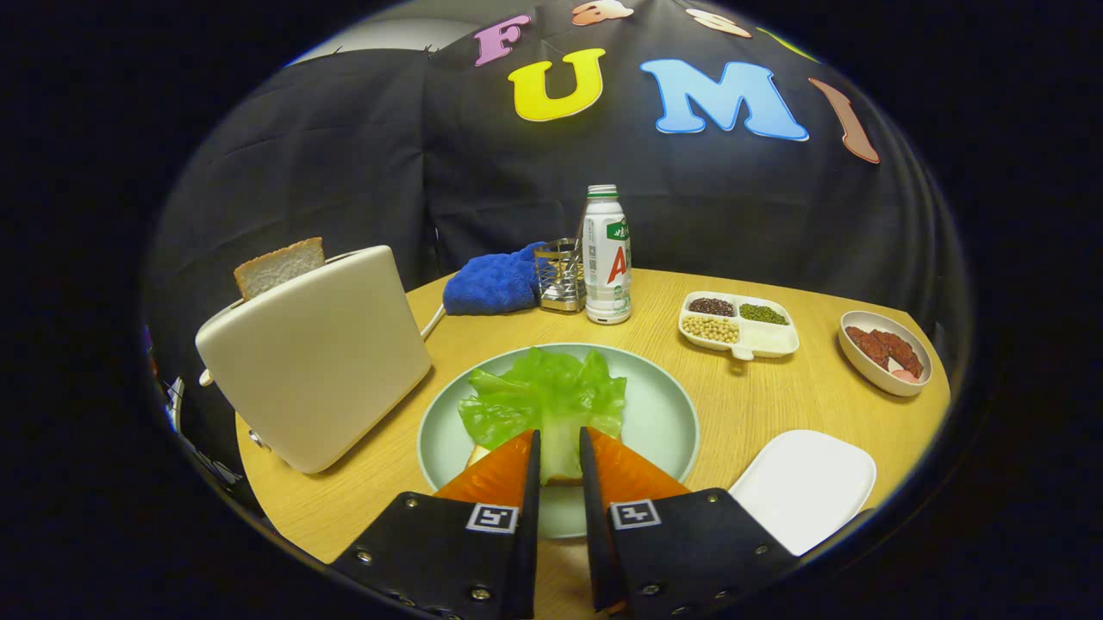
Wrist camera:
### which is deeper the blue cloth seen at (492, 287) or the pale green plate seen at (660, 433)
the blue cloth

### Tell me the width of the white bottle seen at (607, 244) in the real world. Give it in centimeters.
6.2 cm

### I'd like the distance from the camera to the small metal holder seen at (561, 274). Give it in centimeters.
41.9 cm

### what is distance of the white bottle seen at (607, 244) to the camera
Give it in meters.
0.333 m

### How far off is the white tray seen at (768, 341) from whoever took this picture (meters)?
0.281 m

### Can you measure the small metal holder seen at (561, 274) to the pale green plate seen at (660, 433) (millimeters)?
300 mm

